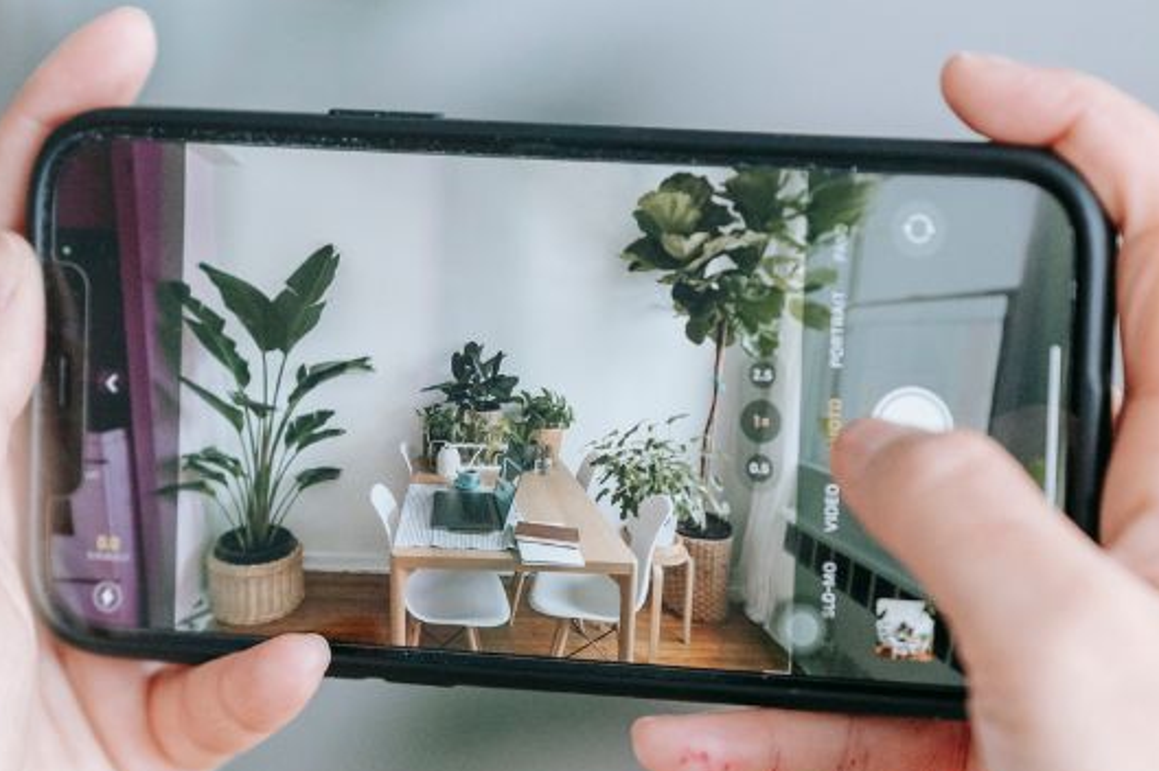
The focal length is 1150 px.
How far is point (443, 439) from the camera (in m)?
0.16
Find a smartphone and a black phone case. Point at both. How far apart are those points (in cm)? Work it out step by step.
Smartphone: pixel (540, 390), depth ≈ 16.3 cm
Black phone case: pixel (643, 152), depth ≈ 15.5 cm
Difference across the image ≈ 3.4 cm
Depth difference = 16.3 - 15.5 = 0.8 cm
Distance = √(difference across the image² + depth difference²) = √(3.4² + 0.8²) = 3.5 cm
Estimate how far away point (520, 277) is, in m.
0.16
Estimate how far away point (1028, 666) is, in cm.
12.0
